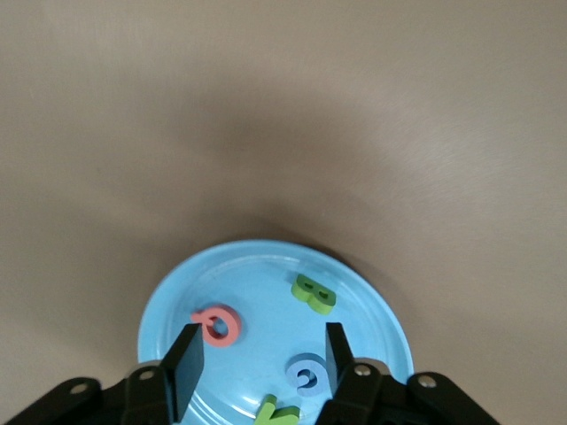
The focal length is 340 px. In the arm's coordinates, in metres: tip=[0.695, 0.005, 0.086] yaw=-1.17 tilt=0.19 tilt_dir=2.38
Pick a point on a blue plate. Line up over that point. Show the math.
Blue plate: pixel (249, 276)
Going straight down, the gripper lands at: (288, 277)
Error right in the image ≈ -0.029 m
Error up in the image ≈ -0.001 m
Image right, in the arm's axes = (cos(yaw), sin(yaw)) = (cos(-1.17), sin(-1.17)) = (0.390, -0.921)
Image up, in the arm's axes = (-sin(yaw), cos(yaw)) = (0.921, 0.390)
Move = error right × image right + error up × image up = -0.029 × (0.390, -0.921) + (-0.001) × (0.921, 0.390) = (-0.012, 0.026) m
Target = tip + move = (0.695, 0.005) + (-0.012, 0.026) = (0.683, 0.031) m
Distance to move = √((-0.012)² + 0.026²) = 0.029 m
Lined up already (within 0.02 m)? 0.029 ≥ 0.02, so no
